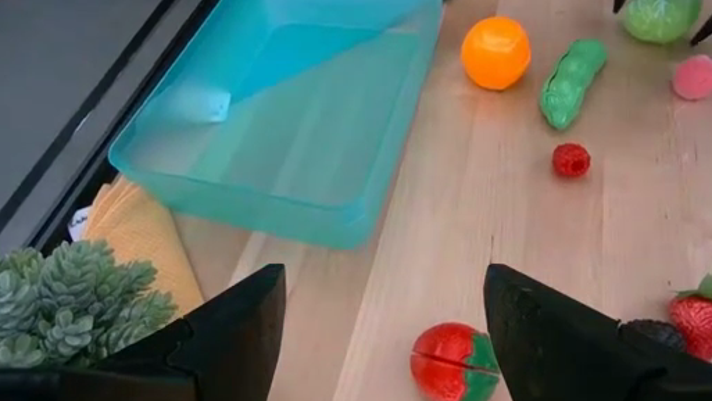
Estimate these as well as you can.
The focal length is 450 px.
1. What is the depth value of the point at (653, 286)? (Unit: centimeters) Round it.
approx. 27 centimeters
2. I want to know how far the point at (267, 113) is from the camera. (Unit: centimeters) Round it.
approx. 40 centimeters
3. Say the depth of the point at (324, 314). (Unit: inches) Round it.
approx. 11 inches
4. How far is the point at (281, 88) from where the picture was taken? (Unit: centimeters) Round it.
approx. 41 centimeters
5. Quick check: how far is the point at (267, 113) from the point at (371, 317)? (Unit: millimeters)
approx. 210 millimeters
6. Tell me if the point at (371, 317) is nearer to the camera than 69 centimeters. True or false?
true
